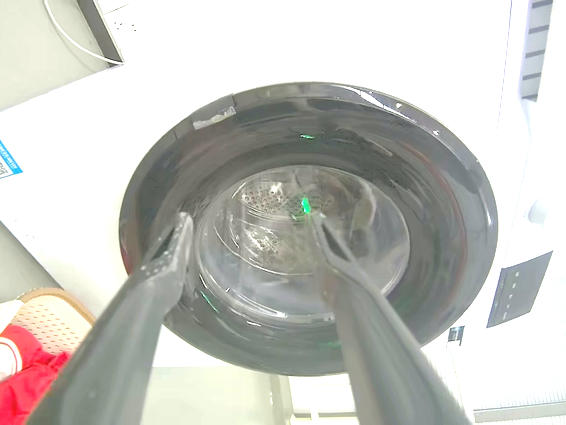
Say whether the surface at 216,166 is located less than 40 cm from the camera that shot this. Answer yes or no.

yes

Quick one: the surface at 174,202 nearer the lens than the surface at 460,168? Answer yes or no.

no

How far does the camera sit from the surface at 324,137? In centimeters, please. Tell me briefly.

Around 30.4 cm.

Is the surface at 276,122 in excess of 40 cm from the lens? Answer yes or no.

no

